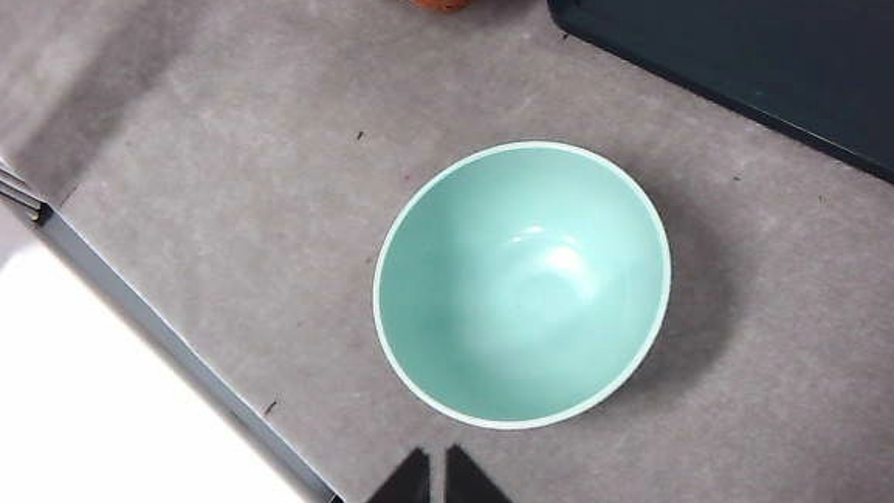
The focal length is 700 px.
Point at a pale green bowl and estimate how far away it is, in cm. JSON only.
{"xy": [522, 282], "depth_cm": 33.0}
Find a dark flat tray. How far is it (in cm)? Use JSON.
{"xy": [763, 34], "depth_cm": 32.5}
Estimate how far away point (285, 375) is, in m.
0.365
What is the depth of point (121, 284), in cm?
42.7
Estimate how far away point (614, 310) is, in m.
0.303
